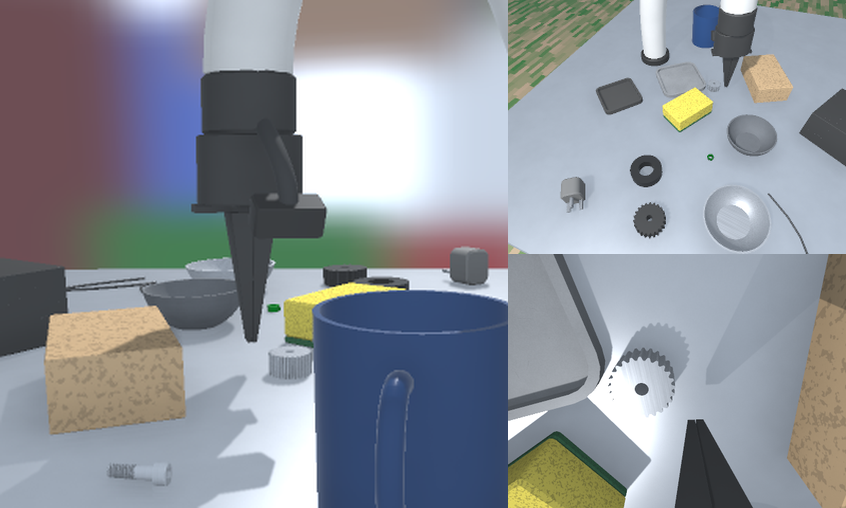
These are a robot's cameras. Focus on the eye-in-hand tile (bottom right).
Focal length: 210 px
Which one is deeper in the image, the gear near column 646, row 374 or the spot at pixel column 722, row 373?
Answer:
the spot at pixel column 722, row 373
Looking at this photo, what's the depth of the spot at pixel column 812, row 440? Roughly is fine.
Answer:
12cm, roughly.
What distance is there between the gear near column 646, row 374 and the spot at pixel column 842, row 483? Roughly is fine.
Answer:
11cm
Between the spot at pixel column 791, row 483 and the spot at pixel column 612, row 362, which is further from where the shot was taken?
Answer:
The spot at pixel column 791, row 483 is further.
